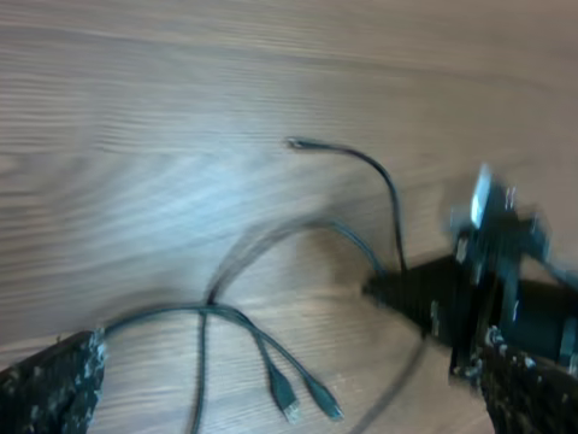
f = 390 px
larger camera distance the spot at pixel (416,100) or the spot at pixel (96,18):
The spot at pixel (416,100).
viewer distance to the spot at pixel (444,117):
421 millimeters.
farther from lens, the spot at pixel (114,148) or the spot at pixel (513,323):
The spot at pixel (114,148).
